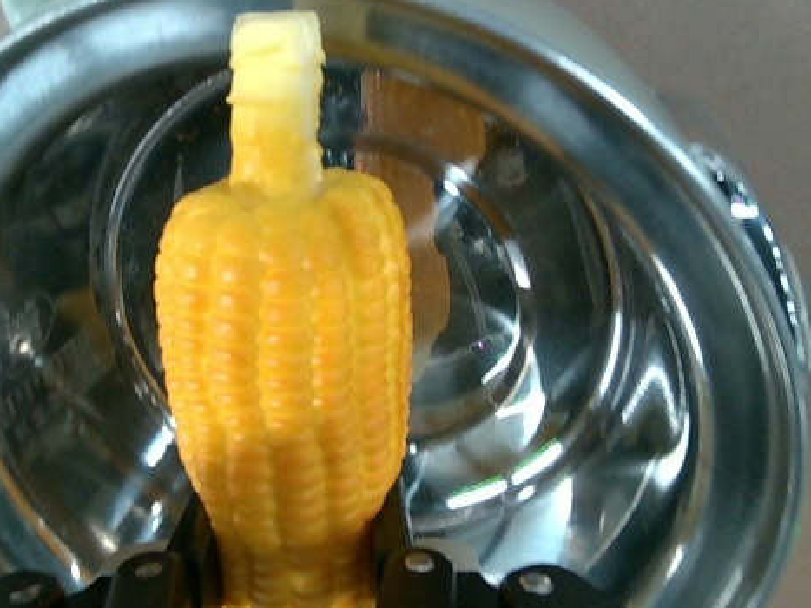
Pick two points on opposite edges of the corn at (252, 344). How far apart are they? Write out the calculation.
Real size ≈ 4.7 cm
Endpoints: (162, 347), (410, 339)
Size in the image = √((410 - 162)² + (347 - 339)²) = 248 px
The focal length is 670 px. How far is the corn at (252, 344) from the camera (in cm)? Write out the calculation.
Distance from the camera = focal length × real size / size in the image = 670 × 4.7 / 248 = 12.7 cm
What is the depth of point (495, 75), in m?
0.13
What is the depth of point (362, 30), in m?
0.13
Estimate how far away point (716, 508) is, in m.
0.16
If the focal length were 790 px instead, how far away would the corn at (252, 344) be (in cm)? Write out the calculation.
Distance from the camera = focal length × real size / size in the image = 790 × 4.7 / 248 = 15.0 cm
